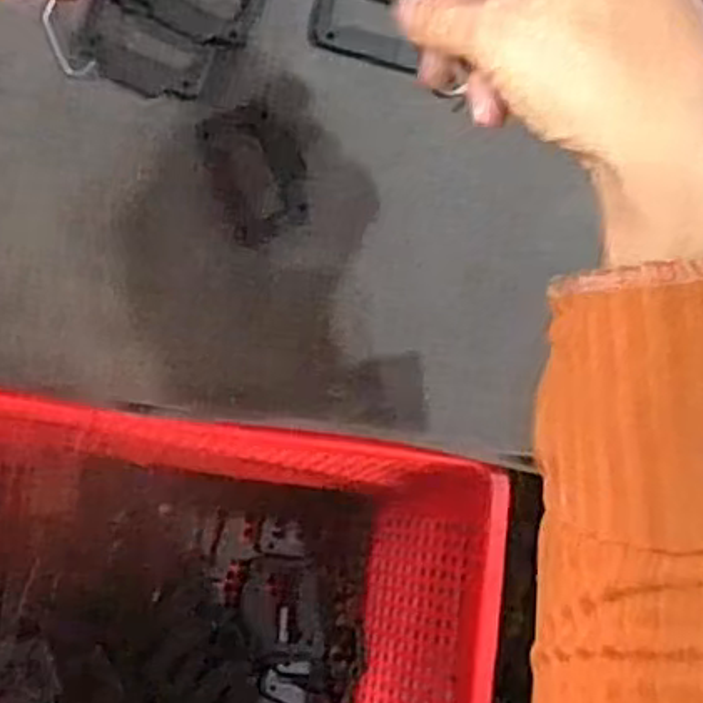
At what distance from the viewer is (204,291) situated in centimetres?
37.6

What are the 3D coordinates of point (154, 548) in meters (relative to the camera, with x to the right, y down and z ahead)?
(-0.101, 0.101, 0.476)

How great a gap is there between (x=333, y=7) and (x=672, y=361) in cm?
21.1

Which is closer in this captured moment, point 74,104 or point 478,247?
point 74,104

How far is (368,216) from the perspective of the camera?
0.40m

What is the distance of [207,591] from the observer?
48.0cm

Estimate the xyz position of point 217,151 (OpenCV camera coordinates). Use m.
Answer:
(-0.054, -0.079, 0.383)

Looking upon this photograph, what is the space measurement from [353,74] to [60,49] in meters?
0.12

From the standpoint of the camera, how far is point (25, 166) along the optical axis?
1.180 ft

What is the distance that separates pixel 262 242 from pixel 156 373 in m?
0.07

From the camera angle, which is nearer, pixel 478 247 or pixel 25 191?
pixel 25 191

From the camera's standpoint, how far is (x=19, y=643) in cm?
43.9

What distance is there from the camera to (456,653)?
0.44 meters

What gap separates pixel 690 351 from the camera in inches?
10.79

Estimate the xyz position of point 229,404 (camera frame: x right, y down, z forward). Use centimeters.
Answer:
(-4.9, 2.2, 37.7)

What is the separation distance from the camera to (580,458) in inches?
11.97

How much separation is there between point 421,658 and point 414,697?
0.02 metres

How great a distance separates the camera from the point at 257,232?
387mm

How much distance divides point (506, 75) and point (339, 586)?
29.9 centimetres

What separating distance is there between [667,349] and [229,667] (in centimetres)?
28.8
